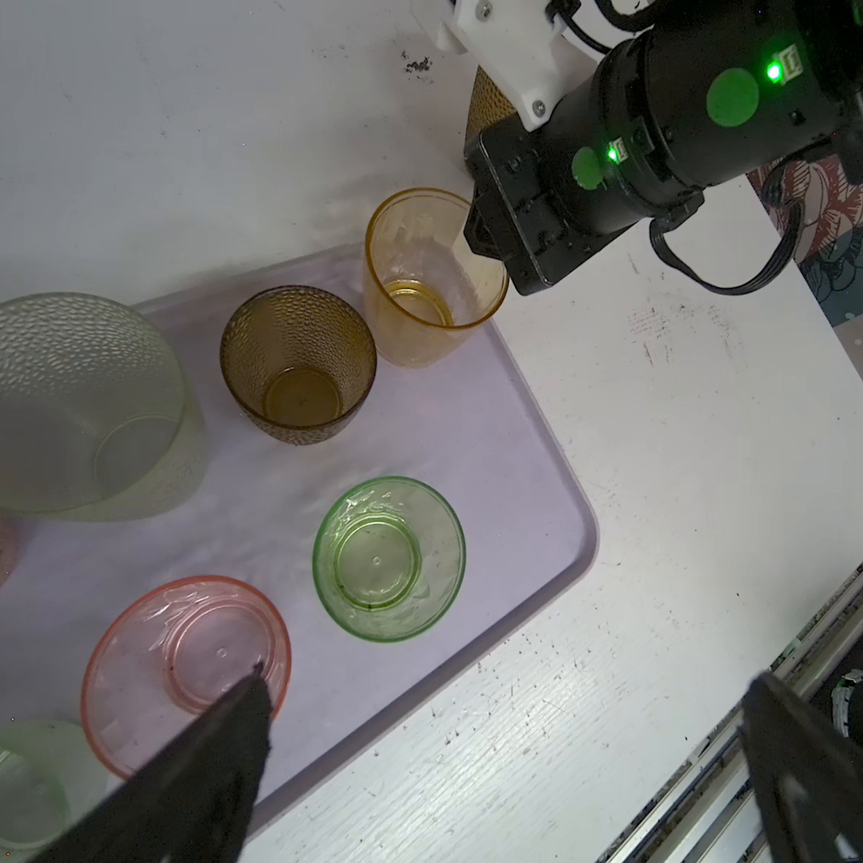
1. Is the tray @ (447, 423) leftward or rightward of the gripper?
Left, as far as I can tell.
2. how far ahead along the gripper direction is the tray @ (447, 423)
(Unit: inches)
About 9.8 in, forward only.
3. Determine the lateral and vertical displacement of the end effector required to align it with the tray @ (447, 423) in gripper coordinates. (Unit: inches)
It's 1.5 in left and 2.8 in down.
